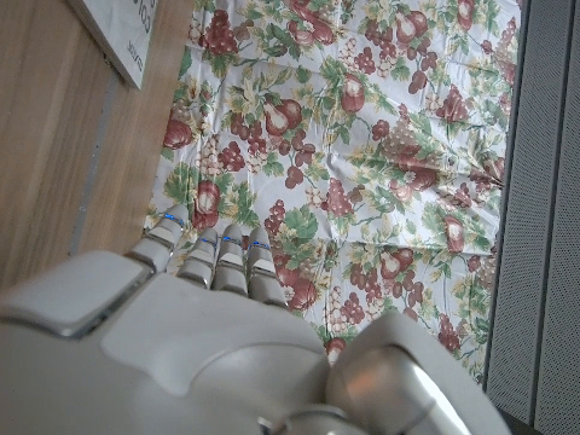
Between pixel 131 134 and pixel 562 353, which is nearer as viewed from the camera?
pixel 131 134

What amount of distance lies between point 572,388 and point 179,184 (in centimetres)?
141.9

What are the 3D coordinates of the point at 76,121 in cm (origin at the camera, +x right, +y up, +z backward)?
(-18.5, 7.7, -22.3)

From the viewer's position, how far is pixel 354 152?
63.7 cm

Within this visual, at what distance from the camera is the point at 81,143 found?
237mm

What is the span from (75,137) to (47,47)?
0.230 ft

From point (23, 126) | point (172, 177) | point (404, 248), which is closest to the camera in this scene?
point (23, 126)

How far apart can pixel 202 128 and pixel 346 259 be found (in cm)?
40.2

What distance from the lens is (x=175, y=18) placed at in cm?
46.7

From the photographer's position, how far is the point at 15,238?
0.176 metres

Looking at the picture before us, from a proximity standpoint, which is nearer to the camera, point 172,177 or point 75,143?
point 75,143

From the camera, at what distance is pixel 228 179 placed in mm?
556

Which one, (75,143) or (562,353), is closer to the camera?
(75,143)

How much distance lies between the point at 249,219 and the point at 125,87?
0.311 meters

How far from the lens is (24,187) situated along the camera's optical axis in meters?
0.177

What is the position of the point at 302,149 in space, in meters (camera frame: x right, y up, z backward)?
(0.027, 0.141, -0.605)

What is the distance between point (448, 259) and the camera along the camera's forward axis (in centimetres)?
66.9

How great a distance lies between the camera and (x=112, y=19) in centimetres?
22.9

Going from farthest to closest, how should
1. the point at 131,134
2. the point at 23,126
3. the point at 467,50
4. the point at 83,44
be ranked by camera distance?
the point at 467,50
the point at 131,134
the point at 83,44
the point at 23,126

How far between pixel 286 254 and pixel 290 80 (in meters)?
0.356

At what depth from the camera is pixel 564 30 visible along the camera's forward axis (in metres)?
1.128

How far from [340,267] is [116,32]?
1.693 ft

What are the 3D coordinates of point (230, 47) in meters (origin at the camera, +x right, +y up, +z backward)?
(-0.128, 0.333, -0.570)
